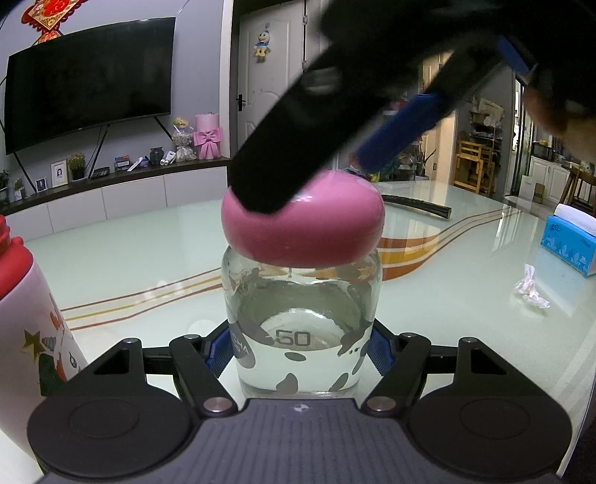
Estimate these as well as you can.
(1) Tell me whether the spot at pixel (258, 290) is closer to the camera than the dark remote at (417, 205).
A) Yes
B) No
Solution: A
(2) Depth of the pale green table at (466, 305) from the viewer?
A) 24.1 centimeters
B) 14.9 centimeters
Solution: A
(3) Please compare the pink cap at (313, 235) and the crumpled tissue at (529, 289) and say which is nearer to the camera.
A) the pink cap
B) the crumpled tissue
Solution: A
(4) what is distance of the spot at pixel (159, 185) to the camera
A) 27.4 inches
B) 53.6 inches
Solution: B
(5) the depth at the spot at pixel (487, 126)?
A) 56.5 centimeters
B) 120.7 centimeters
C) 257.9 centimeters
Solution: C
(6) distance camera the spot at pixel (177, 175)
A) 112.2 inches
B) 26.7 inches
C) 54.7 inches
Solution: C
